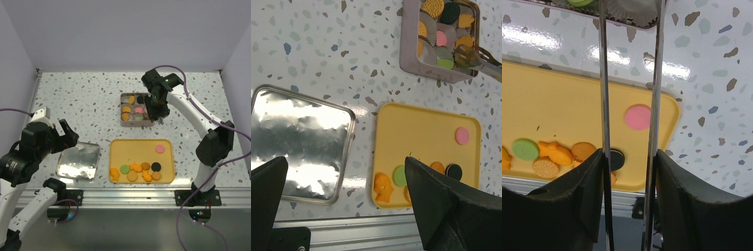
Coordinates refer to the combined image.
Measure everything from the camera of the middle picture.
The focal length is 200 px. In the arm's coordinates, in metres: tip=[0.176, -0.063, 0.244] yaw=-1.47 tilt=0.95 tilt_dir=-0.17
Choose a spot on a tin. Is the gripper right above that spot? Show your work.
Tin: at (409, 42)
Going straight down, the gripper lands at: (302, 147)
Error right in the picture ≈ 0.207 m
Error up in the picture ≈ 0.217 m
Picture right, in the arm's axes = (cos(yaw), sin(yaw)) = (cos(-1.47), sin(-1.47)) = (0.101, -0.995)
Picture up, in the arm's axes = (-sin(yaw), cos(yaw)) = (0.995, 0.101)
Move = error right × picture right + error up × picture up = 0.207 × (0.101, -0.995) + 0.217 × (0.995, 0.101) = (0.237, -0.184) m
New position = tip + move = (0.176, -0.063) + (0.237, -0.184) = (0.413, -0.247) m
Length of the move = √(0.237² + (-0.184)²) = 0.300 m
Lined up (within 0.02 m)? 0.300 ≥ 0.02, so no
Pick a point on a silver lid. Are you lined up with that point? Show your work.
Silver lid: at (295, 136)
Going straight down, the gripper lands at: (302, 147)
Error right in the picture ≈ -0.013 m
Error up in the picture ≈ 0.020 m
Picture right, in the arm's axes = (cos(yaw), sin(yaw)) = (cos(-1.47), sin(-1.47)) = (0.101, -0.995)
Picture up, in the arm's axes = (-sin(yaw), cos(yaw)) = (0.995, 0.101)
Move = error right × picture right + error up × picture up = -0.013 × (0.101, -0.995) + 0.020 × (0.995, 0.101) = (0.019, 0.015) m
New position = tip + move = (0.176, -0.063) + (0.019, 0.015) = (0.195, -0.048) m
Length of the move = √(0.019² + 0.015²) = 0.024 m
Lined up (within 0.02 m)? 0.024 ≥ 0.02, so no
